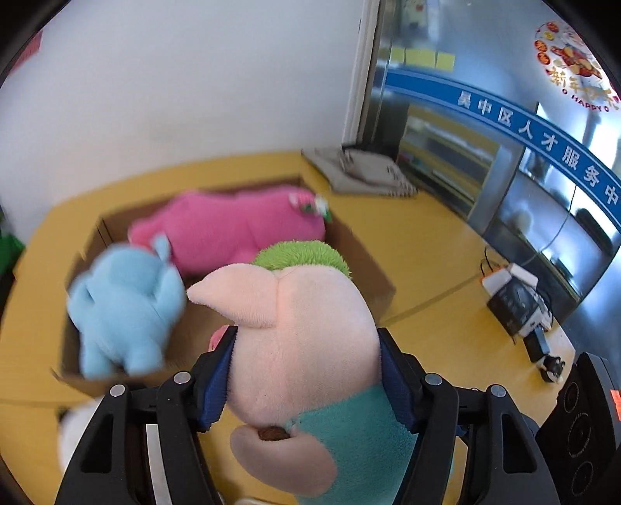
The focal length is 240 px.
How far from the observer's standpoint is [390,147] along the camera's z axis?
0.906 meters

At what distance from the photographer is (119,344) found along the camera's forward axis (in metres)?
0.192

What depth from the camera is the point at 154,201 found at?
15.03 inches

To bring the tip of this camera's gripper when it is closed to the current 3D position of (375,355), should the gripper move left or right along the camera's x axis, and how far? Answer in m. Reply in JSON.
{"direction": "right", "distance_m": 0.031}

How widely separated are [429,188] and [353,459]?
3.049 ft

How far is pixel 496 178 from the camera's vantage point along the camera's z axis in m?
0.528

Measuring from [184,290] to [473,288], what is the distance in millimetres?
553

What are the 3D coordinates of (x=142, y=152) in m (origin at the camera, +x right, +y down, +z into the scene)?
(-0.593, -0.418, 0.633)

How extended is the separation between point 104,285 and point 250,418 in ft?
0.866

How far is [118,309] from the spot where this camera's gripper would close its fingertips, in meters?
0.224

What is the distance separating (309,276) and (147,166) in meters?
0.903

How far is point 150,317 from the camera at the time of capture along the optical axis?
227 millimetres

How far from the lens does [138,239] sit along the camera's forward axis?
0.336 meters

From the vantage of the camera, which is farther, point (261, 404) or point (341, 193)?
point (341, 193)

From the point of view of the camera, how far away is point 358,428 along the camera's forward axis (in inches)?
3.13

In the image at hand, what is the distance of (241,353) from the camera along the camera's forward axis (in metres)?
0.096

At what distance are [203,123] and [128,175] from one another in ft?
1.140

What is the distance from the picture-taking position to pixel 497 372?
11.60 inches

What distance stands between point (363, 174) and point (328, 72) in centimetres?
50.0

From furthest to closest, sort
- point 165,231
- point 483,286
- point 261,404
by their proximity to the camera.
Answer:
1. point 483,286
2. point 165,231
3. point 261,404

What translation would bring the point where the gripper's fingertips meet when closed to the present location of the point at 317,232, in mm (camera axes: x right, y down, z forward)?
(16, -90, 240)

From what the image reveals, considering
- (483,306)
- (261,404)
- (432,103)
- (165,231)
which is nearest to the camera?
(261,404)

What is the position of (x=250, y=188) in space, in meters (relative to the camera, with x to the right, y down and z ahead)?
(-0.116, -0.163, 0.462)

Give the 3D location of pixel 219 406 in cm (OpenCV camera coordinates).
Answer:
(-3.5, 5.5, 7.9)

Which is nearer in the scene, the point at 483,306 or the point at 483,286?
the point at 483,306

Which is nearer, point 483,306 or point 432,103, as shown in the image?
point 483,306

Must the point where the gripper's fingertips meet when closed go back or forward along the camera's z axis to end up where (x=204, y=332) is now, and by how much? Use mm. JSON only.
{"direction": "forward", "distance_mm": 173}
